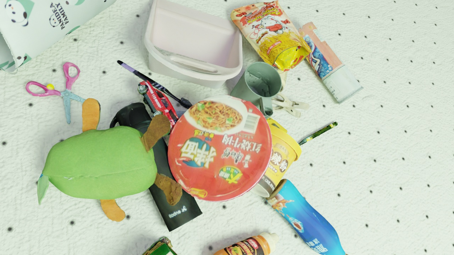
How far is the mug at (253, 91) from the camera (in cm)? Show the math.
Opposite edges: (271, 65), (247, 101)
Physical span parallel to the image plane: about 9.3 cm
Apparent span = sqrt((271 - 247)^2 + (101 - 65)^2) = 43 px
Focal length: about 330 px
Distance = focal length * physical span / apparent span = 330 * 9.3 / 43 = 71.4 cm
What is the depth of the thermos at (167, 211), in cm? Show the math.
Opposite edges: (123, 107), (186, 222)
Physical span parallel to the image plane: about 24.7 cm
Apparent span = sqrt((186 - 123)^2 + (222 - 107)^2) = 131 px
Distance = focal length * physical span / apparent span = 330 * 24.7 / 131 = 62.2 cm
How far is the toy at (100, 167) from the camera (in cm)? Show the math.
Opposite edges: (37, 185), (181, 186)
Physical span parallel to the image plane: about 24.0 cm
Apparent span = sqrt((181 - 37)^2 + (186 - 185)^2) = 144 px
Distance = focal length * physical span / apparent span = 330 * 24.0 / 144 = 55.0 cm
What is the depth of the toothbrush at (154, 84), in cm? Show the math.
Opposite edges: (120, 60), (190, 107)
Physical span parallel to the image plane: about 17.9 cm
Apparent span = sqrt((190 - 120)^2 + (107 - 60)^2) = 84 px
Distance = focal length * physical span / apparent span = 330 * 17.9 / 84 = 70.3 cm
